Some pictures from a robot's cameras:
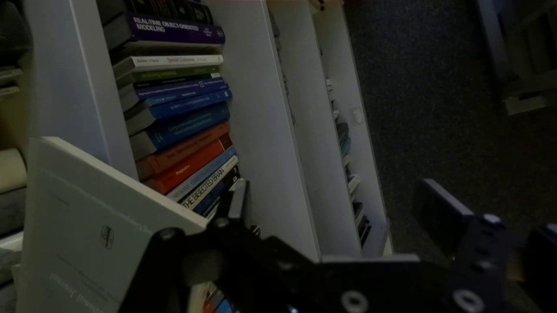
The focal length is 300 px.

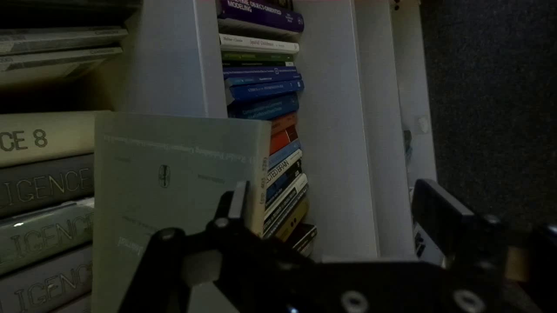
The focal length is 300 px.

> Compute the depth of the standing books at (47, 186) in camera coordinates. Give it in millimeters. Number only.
255
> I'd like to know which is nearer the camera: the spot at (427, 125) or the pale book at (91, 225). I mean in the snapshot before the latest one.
pale book at (91, 225)
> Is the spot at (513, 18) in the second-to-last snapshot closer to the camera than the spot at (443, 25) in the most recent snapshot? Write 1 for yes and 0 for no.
1
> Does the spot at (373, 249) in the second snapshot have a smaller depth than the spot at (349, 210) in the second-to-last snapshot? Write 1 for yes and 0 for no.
1
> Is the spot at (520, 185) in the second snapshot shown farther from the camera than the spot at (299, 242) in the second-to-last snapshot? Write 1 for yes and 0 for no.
1
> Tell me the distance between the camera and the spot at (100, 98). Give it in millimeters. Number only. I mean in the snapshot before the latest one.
251
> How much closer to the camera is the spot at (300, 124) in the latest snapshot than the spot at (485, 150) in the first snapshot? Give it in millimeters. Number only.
518
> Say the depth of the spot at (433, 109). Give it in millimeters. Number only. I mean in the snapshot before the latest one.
1209
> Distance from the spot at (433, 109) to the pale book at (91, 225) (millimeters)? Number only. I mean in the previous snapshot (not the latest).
1291
